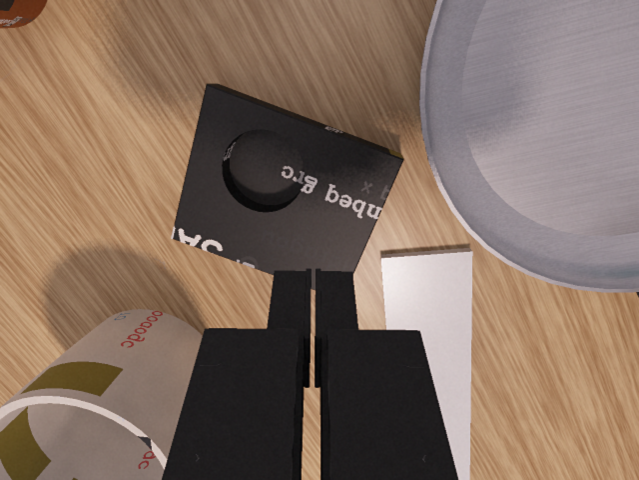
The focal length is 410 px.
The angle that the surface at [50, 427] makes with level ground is 87 deg.
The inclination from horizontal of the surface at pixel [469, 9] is 24 deg.
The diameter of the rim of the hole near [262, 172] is 0.029 m.
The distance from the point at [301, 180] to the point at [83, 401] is 0.100 m.
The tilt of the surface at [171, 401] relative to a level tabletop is 88 deg.
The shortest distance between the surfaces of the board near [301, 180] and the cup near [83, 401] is 0.041 m.
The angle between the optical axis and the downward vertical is 22 deg.
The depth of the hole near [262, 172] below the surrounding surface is 0.009 m.
